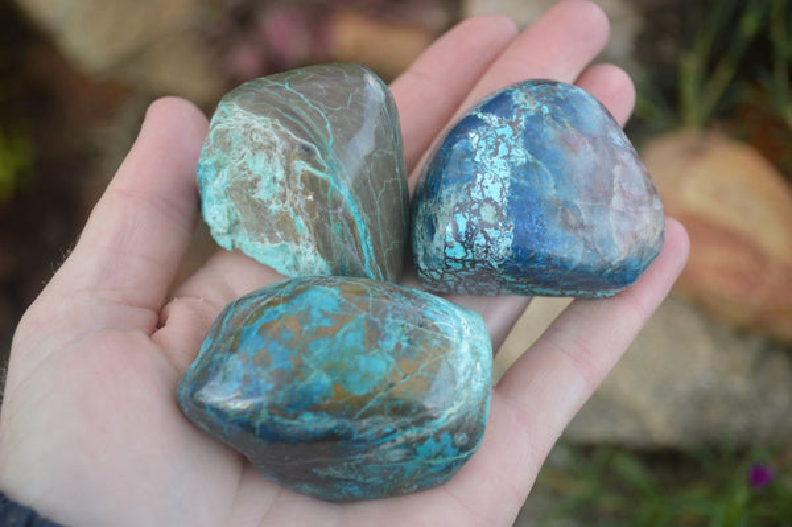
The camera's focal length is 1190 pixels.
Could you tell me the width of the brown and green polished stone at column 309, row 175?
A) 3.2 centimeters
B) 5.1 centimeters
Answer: B)
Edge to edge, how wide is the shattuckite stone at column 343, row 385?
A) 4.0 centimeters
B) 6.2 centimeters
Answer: B)
